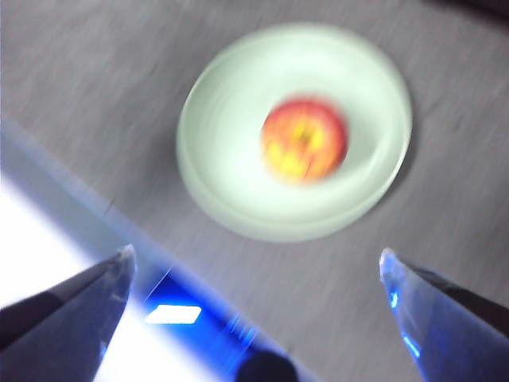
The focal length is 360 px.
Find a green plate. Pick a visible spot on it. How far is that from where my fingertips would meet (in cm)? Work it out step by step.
Where the fingertips would meet: at (260, 259), depth ~ 13.4 cm
Green plate: at (281, 61), depth ~ 34.4 cm
Forward = object depth - fingertip depth = 34.4 - 13.4 = 21.0 cm
Right of the fingertips ~ 2.0 cm
Down from the fingertips ~ -14.9 cm
Total distance = sqrt(forward**2 + right**2 + down**2) = sqrt(21.0**2 + 2.0**2 + (-14.9)**2) = 25.8 cm
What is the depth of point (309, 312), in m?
0.293
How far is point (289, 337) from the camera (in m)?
0.292
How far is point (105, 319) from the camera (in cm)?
10.1
